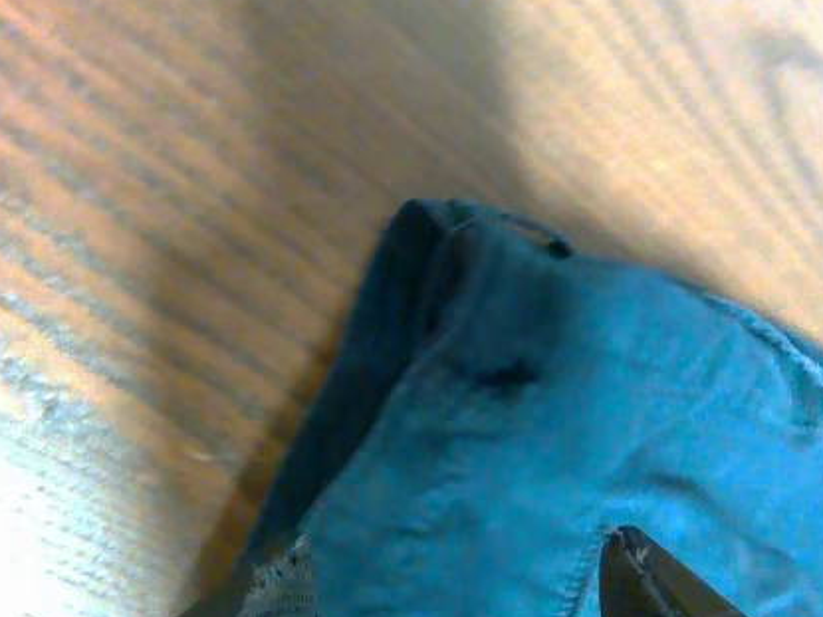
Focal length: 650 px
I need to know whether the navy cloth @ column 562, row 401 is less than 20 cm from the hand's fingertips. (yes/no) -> Yes.
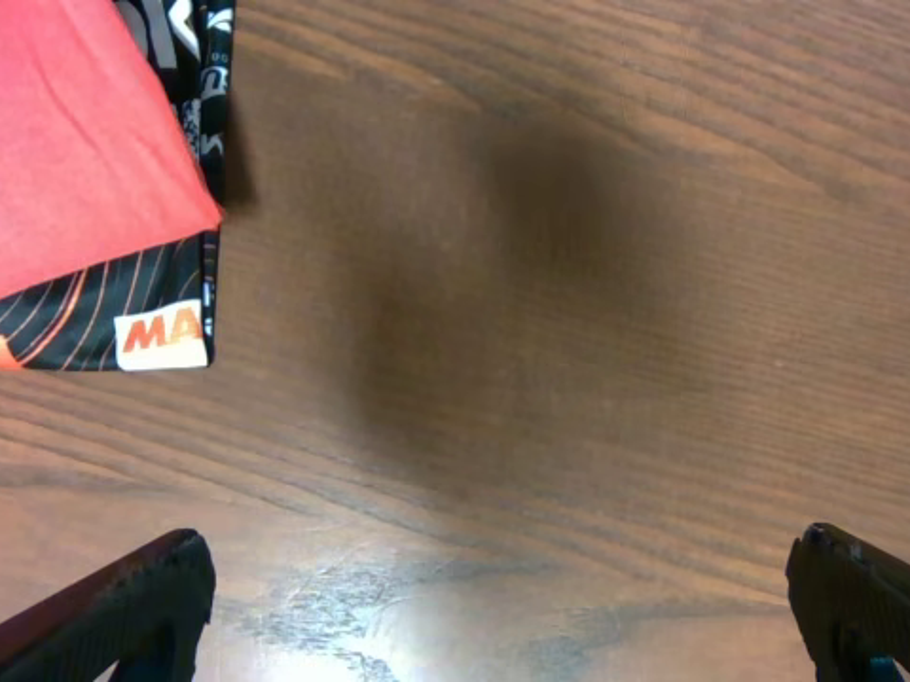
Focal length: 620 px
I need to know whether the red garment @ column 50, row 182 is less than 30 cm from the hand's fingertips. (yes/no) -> Yes.
